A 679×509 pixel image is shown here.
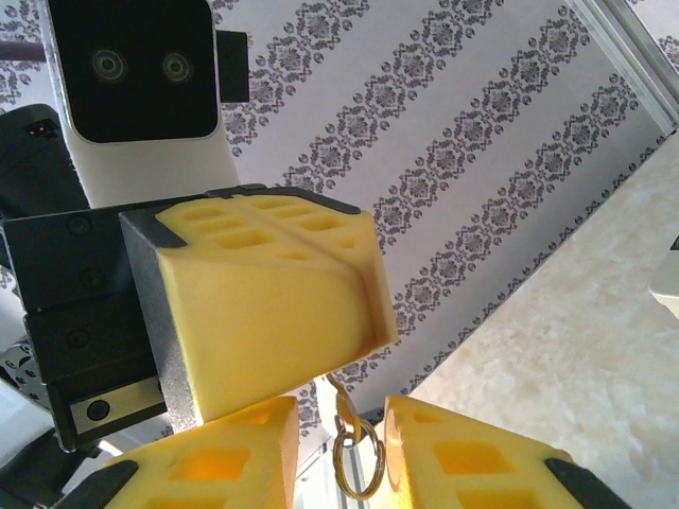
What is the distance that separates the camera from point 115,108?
118 millimetres

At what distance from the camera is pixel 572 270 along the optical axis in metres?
0.567

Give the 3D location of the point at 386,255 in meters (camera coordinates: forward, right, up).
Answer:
(0.682, 0.076, 0.006)

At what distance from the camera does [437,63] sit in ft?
2.015

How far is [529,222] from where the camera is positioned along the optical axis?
0.687m

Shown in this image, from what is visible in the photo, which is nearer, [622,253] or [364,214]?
[364,214]

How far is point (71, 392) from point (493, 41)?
0.684 m

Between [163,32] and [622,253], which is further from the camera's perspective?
[622,253]

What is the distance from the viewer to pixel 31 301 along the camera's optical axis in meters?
0.106

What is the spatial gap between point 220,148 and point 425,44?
1.861 feet

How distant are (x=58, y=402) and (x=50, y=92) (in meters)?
0.591

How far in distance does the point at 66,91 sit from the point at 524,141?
670 mm

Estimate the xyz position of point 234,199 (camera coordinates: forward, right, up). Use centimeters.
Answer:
(11.5, -2.9, 1.6)

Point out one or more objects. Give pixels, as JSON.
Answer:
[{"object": "metal key ring", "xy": [355, 461]}, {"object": "thin brass-coloured strip", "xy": [343, 396]}]

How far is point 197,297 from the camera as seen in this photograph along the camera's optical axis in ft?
0.245

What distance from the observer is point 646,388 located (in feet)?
1.258

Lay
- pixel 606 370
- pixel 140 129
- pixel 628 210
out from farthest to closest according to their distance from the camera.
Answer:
pixel 628 210, pixel 606 370, pixel 140 129

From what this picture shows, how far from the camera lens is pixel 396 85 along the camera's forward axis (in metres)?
0.617
